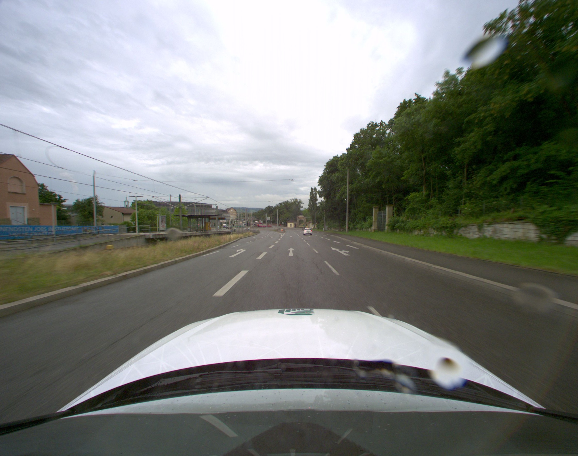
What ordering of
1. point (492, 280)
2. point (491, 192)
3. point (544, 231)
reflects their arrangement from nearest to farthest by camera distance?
point (492, 280) → point (544, 231) → point (491, 192)

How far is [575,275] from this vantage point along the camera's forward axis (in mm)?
5623

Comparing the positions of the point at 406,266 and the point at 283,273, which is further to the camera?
the point at 406,266

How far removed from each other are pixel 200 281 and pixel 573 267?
1059cm

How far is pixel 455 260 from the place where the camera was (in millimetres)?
8635

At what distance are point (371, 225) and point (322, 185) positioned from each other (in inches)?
1044

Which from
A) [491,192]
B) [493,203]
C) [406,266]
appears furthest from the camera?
[491,192]

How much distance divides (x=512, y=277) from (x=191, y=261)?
1186cm

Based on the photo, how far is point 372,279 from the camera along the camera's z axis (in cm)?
647

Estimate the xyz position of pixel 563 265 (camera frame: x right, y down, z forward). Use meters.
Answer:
(7.96, 1.13, 6.36)

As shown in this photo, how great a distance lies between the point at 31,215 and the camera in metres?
37.6

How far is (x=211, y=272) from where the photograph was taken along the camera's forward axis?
25.8ft

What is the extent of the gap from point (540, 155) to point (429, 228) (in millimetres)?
8218

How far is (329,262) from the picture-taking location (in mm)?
9565

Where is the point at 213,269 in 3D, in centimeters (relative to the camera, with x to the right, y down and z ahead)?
(-315, 165, 855)

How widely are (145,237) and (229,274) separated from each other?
18.6m

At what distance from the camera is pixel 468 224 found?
584 inches

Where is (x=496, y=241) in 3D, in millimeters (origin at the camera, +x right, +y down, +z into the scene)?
(11430, 813, 12132)

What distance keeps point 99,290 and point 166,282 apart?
1537mm

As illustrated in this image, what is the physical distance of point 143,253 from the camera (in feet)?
33.9

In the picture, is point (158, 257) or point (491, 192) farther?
point (491, 192)

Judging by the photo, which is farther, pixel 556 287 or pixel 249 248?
pixel 249 248

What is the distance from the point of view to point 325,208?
5199 cm
